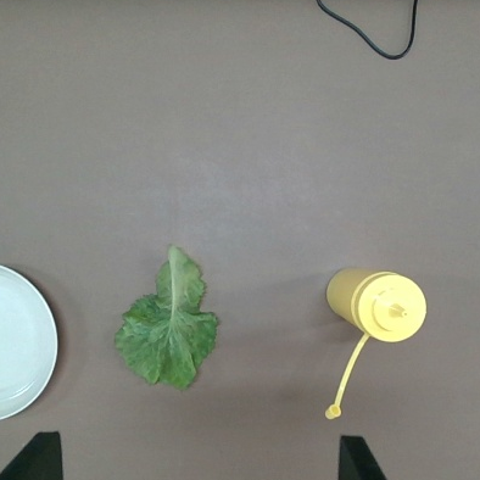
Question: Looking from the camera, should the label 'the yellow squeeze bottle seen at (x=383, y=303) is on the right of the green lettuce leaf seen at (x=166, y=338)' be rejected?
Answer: no

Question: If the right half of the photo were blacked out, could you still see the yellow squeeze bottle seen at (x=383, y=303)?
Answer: no

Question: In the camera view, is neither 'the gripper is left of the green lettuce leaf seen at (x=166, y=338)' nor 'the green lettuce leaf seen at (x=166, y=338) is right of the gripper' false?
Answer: no

